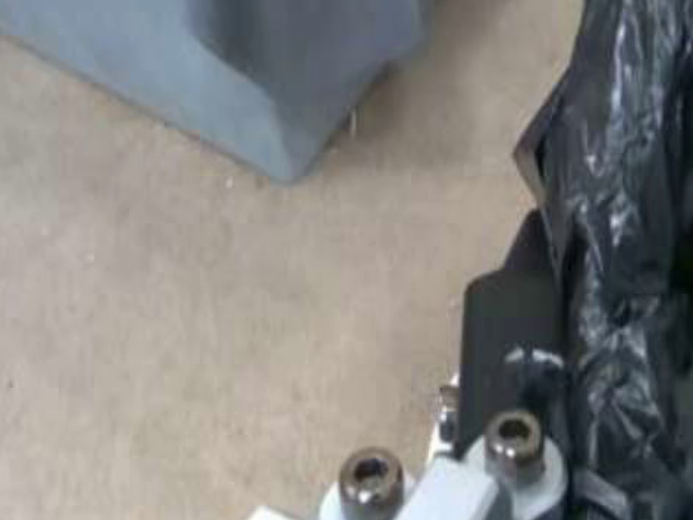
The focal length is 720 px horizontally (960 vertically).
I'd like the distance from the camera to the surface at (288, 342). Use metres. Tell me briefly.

The depth of the surface at (288, 342) is 0.606 metres.

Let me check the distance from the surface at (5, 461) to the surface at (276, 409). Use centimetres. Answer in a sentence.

Taking depth into account, the surface at (5, 461) and the surface at (276, 409) are 20.1 centimetres apart.

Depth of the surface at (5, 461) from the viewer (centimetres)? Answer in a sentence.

In this image, the depth of the surface at (5, 461) is roughly 59.1 centimetres.

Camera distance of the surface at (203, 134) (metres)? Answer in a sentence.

The surface at (203, 134) appears at a camera distance of 0.725 metres.

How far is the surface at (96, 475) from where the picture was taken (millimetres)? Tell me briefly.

The depth of the surface at (96, 475) is 570 millimetres.

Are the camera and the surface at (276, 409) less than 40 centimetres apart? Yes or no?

no

